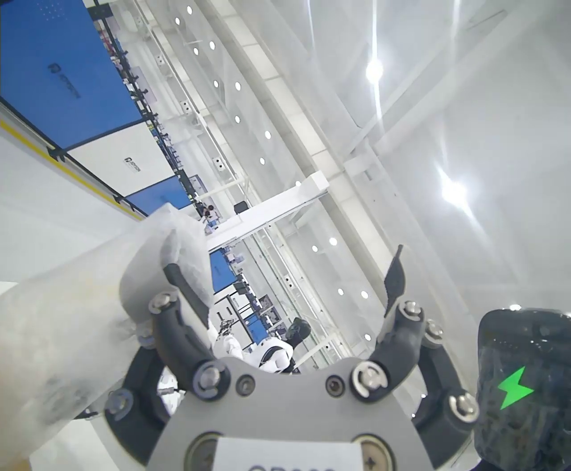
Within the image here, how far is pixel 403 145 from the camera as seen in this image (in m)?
4.429

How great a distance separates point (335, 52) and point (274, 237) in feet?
19.136

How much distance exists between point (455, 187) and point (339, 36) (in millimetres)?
3992

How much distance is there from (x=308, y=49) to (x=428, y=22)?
284.4 cm

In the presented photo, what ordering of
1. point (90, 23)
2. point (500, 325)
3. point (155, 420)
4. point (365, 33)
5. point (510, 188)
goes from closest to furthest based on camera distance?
1. point (155, 420)
2. point (500, 325)
3. point (90, 23)
4. point (510, 188)
5. point (365, 33)

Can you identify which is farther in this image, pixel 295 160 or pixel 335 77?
pixel 295 160

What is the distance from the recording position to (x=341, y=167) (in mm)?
5773

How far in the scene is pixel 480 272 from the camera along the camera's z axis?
14.195ft

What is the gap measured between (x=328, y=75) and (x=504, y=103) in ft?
11.857

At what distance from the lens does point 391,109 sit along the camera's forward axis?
4.303 meters

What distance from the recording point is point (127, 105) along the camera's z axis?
210.2cm

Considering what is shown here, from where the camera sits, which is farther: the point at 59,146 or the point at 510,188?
the point at 510,188

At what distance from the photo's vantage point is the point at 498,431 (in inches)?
8.83

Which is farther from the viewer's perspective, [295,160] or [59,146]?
[295,160]

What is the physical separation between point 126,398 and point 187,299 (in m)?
0.036

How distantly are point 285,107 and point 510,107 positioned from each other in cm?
478.6

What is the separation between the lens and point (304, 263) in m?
8.104

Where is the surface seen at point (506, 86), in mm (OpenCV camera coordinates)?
(3216, -2237, 2803)

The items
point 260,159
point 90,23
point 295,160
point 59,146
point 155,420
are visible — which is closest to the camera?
point 155,420

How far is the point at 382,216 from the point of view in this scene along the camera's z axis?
5.532 meters

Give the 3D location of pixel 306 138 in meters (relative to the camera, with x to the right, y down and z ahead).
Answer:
(0.424, -2.622, 5.724)

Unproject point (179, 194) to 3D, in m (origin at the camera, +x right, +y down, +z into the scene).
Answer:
(-2.059, -0.761, 3.864)

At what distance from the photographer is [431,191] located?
440.8 cm
